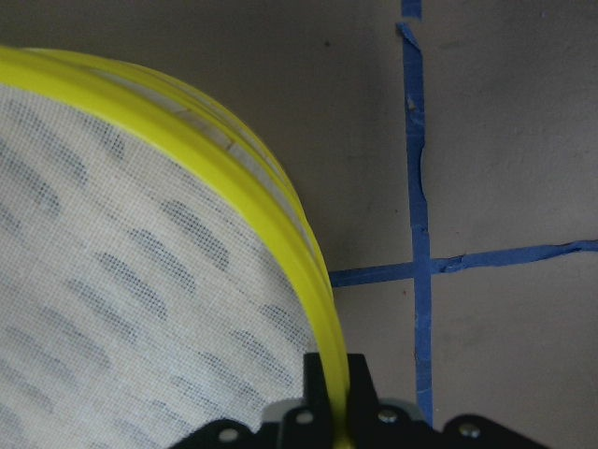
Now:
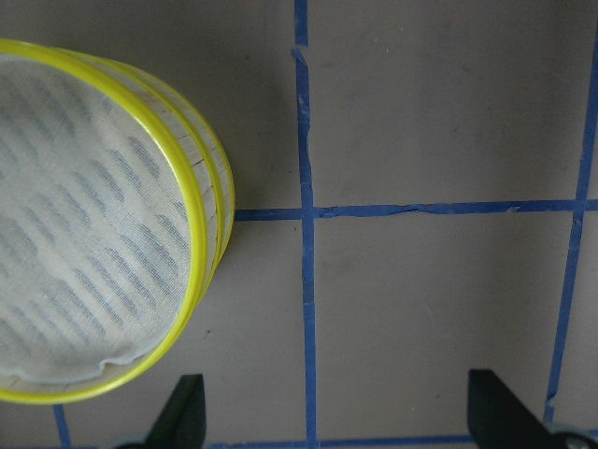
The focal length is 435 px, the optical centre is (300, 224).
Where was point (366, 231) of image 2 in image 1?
[507, 286]
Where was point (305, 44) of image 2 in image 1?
[416, 14]
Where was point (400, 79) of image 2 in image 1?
[561, 58]
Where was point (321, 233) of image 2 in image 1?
[442, 294]
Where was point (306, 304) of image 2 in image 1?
[420, 392]
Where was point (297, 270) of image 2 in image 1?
[408, 349]
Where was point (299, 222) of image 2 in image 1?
[410, 282]
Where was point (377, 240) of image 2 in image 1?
[521, 297]
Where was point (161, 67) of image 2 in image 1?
[192, 70]
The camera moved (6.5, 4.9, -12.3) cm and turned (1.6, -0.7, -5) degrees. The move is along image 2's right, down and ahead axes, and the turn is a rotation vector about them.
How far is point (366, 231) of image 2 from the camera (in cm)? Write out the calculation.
Match in image 1: (507, 286)
Lens distortion: small
With the camera's turn undone = (507, 286) rotated by (-1.6, 0.7, 5) degrees = (508, 317)
Parallax in x = 508 - 366 = 142 px
Pixels from centre = 508 - 300 = 208 px
Depth = (focal length * move right - pixels from centre * move ahead) / parallax = (435 * 6.5 - 208 * (-12.3)) / 142 = (2827.5 - (-2558.4)) / 142 = 5385.9 / 142 = 37.9 cm
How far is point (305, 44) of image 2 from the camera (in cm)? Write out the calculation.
Match in image 1: (416, 14)
Lens distortion: small
With the camera's turn undone = (416, 14) rotated by (-1.6, 0.7, 5) degrees = (437, 39)
Parallax in x = 437 - 305 = 132 px
Pixels from centre = 437 - 300 = 137 px
Depth = (focal length * move right - pixels from centre * move ahead) / parallax = (435 * 6.5 - 137 * (-12.3)) / 132 = (2827.5 - (-1685.1)) / 132 = 4512.6 / 132 = 34.2 cm
